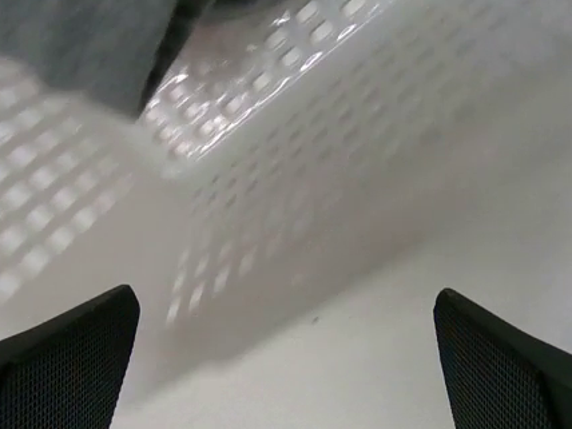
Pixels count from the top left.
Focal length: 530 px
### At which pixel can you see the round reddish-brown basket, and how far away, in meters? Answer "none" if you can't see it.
none

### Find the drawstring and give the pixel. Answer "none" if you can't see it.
none

